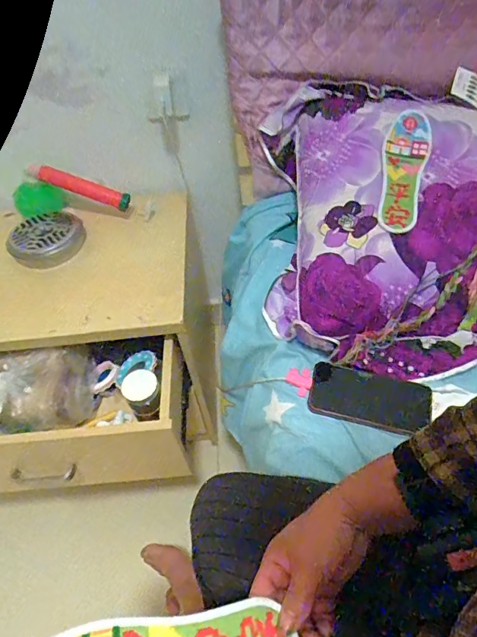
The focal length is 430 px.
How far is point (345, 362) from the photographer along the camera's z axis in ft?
2.009

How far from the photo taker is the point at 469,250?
1.989 feet

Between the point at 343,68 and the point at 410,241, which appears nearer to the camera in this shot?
the point at 410,241

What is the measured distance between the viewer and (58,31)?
76.4 cm

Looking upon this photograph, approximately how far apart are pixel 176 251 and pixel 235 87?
30.2cm

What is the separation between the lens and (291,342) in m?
0.635

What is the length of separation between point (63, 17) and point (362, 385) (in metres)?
0.788

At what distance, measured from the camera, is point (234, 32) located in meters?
0.698

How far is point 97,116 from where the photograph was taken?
2.805 feet

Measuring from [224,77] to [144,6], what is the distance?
0.544 feet

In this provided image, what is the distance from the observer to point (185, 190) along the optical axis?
919 mm

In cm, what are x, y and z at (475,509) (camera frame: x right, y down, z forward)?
(17.3, 13.9, 31.6)

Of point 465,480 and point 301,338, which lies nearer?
point 465,480

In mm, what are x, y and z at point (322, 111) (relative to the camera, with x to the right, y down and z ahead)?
(141, -347, 727)

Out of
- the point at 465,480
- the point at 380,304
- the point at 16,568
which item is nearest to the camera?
the point at 465,480

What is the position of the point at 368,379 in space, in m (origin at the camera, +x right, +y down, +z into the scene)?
(0.180, 0.085, 0.600)

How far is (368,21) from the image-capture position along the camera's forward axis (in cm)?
69.3

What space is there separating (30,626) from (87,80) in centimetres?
119.1

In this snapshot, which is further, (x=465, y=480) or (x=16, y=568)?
(x=16, y=568)

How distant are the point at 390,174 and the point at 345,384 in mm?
317

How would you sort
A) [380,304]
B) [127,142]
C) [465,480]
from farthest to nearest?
[127,142]
[380,304]
[465,480]

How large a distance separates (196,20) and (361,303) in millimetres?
523

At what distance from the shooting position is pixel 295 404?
1.935ft
